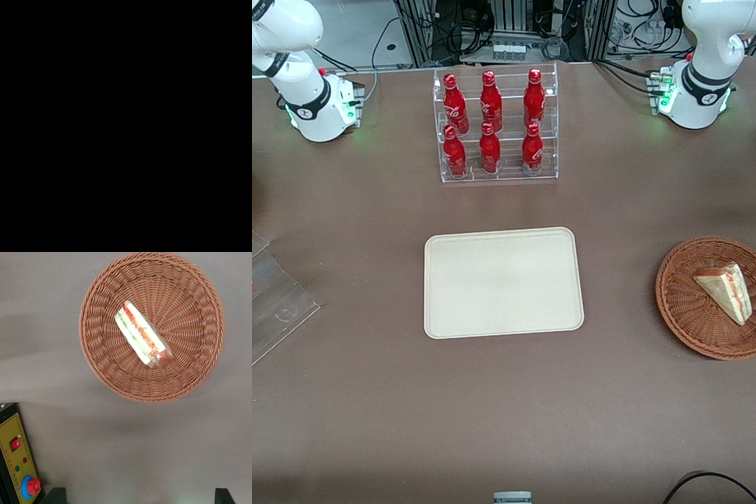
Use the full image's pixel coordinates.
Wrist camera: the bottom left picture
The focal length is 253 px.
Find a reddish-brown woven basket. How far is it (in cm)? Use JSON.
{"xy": [192, 349], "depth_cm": 56.4}
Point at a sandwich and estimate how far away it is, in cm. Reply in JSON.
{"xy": [142, 335], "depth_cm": 46.7}
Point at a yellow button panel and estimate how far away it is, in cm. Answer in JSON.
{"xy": [13, 460], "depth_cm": 57.8}
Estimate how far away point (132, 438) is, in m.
0.655
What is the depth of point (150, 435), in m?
0.652
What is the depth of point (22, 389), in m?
0.606
